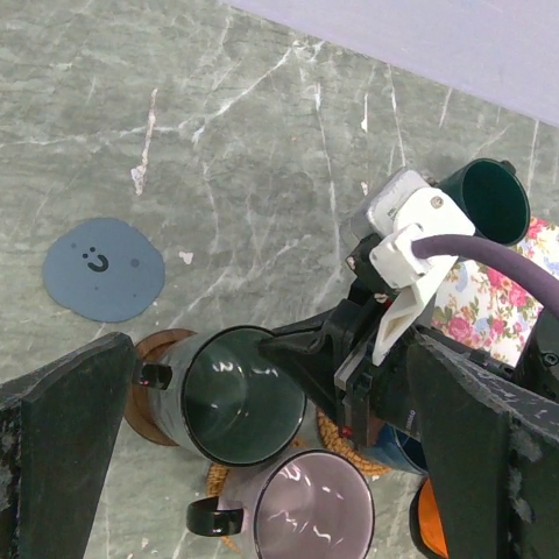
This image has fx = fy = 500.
the dark green cup at x=486, y=189 separation from fingertips ... 431 mm
the grey-blue coaster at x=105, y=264 side relative to gripper (left/right) ... left
end effector approach offset of the grey-blue coaster ... 179 mm
